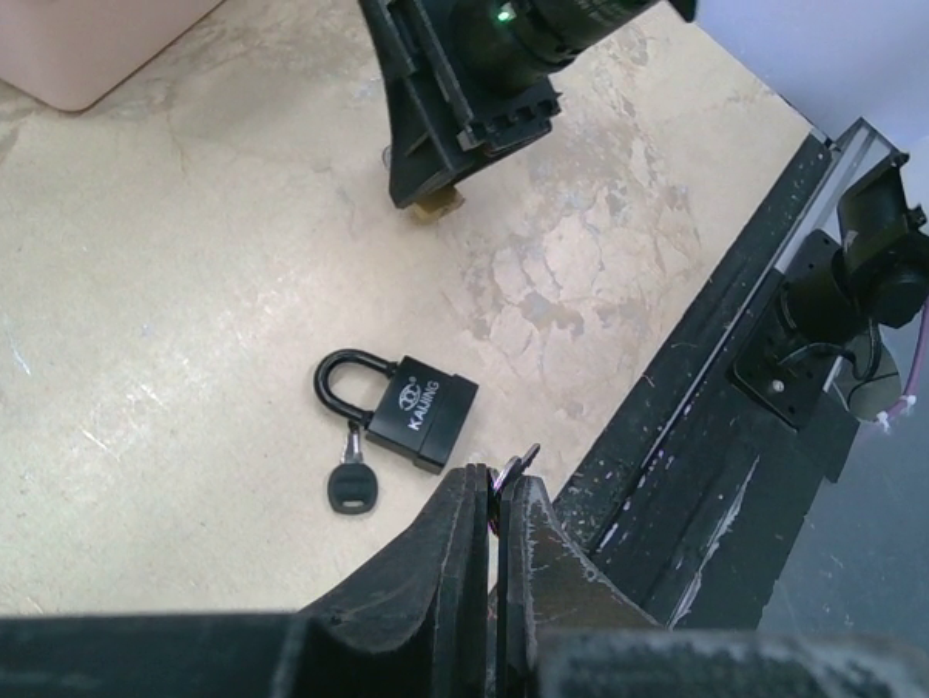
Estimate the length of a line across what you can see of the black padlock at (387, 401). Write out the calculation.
True size ≈ 5.1 cm
Opposite edges: (372, 438), (407, 357)
Size in pixels = √((407 - 372)² + (438 - 357)²) = 88 px
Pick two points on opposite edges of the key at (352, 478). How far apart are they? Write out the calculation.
True size ≈ 5.3 cm
Opposite edges: (352, 422), (352, 515)
Size in pixels = 515 - 422 = 93 px
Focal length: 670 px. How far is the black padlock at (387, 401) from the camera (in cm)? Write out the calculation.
Distance from the camera = focal length · true size / size in pixels = 670 · 5.1 / 88 = 38.8 cm
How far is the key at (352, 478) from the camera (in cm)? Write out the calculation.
Distance from the camera = focal length · true size / size in pixels = 670 · 5.3 / 93 = 38.2 cm
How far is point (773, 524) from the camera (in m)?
0.448
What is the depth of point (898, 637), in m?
0.448
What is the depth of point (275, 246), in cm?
40.6
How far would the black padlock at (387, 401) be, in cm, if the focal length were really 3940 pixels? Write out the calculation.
Distance from the camera = focal length · true size / size in pixels = 3940 · 5.1 / 88 = 228.3 cm
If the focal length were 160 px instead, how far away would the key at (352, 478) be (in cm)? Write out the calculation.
Distance from the camera = focal length · true size / size in pixels = 160 · 5.3 / 93 = 9.1 cm
